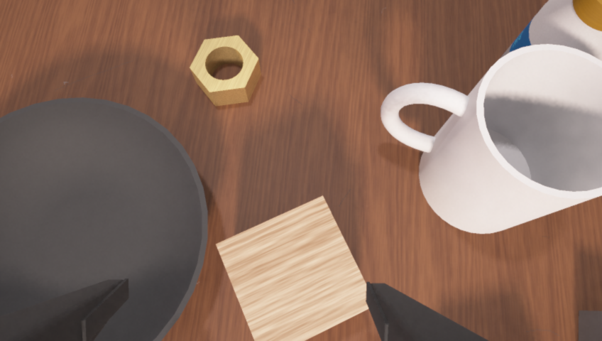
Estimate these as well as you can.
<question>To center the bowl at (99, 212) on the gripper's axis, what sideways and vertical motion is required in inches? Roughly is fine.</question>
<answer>left: 4 inches, up: 0 inches</answer>
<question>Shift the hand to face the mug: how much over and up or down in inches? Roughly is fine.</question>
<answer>right: 6 inches, up: 2 inches</answer>
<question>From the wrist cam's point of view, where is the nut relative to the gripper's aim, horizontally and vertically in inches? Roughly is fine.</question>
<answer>left: 1 inch, up: 4 inches</answer>
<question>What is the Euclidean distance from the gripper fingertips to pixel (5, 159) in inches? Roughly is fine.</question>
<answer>8 inches</answer>
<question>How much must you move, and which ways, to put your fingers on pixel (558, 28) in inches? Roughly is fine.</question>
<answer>right: 6 inches, up: 4 inches, forward: 3 inches</answer>
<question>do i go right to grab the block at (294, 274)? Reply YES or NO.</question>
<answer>YES</answer>
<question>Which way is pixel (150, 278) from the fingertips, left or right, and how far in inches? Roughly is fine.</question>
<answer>left: 3 inches</answer>
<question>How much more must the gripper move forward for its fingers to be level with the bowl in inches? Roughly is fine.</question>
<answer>4 inches</answer>
